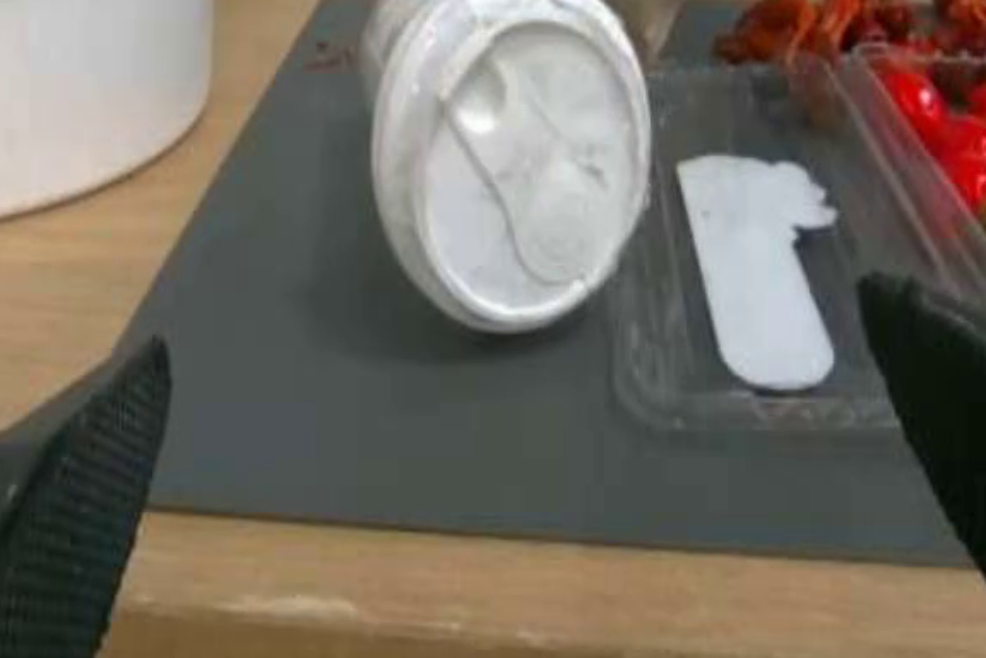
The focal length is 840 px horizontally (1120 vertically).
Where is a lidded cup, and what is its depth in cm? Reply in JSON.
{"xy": [510, 143], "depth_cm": 24.3}
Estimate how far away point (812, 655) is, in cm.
18.5
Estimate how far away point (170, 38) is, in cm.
36.3
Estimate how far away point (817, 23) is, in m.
0.408
